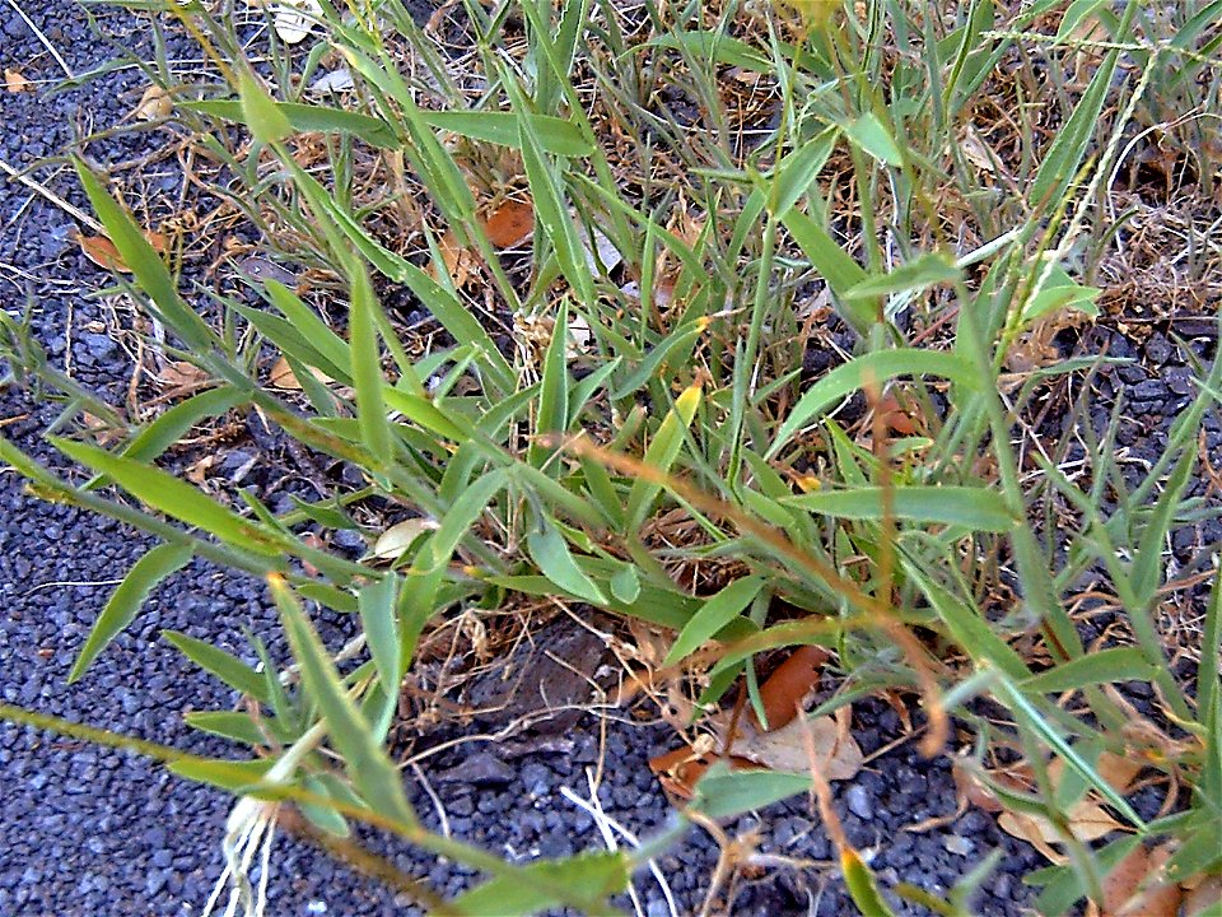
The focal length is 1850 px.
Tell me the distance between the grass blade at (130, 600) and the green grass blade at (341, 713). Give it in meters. 0.153 m
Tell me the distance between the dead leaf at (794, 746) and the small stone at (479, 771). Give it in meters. 0.093 m
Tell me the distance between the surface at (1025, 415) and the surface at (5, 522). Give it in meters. 0.341 m
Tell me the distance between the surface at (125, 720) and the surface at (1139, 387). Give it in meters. 0.340 m
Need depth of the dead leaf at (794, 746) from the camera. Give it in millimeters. 538 mm
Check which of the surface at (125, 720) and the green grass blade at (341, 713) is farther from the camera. the surface at (125, 720)
